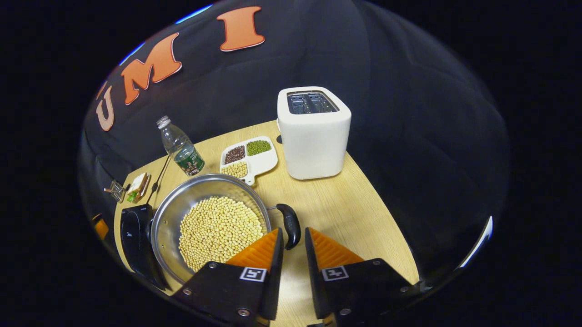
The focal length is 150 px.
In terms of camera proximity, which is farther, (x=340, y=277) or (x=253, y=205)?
(x=253, y=205)

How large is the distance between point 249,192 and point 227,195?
0.077m

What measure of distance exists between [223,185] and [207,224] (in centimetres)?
9.3

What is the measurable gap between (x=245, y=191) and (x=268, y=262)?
168 mm

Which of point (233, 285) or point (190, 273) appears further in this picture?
point (190, 273)

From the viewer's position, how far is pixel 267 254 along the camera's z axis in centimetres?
9.5

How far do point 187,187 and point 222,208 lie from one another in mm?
94

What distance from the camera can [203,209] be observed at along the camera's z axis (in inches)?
10.43

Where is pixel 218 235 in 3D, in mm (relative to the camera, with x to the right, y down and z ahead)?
(-123, 116, 224)

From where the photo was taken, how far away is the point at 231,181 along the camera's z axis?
249 mm

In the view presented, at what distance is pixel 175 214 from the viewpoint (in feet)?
0.799

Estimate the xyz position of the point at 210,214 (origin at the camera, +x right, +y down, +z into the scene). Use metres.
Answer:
(-0.151, 0.080, 0.256)

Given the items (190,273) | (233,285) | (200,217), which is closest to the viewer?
(233,285)

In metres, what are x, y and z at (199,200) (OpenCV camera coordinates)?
(-0.189, 0.055, 0.277)

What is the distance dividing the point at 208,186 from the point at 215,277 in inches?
9.82

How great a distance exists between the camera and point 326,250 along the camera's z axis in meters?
0.095

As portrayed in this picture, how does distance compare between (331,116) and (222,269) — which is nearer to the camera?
(222,269)

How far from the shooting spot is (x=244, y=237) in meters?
0.217

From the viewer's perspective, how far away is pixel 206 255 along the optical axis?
0.198m

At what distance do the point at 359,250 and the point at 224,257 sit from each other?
0.705ft

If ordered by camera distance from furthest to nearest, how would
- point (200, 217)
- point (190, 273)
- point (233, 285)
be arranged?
point (200, 217), point (190, 273), point (233, 285)

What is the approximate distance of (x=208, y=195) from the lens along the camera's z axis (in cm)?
28.1

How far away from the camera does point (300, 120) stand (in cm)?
19.4
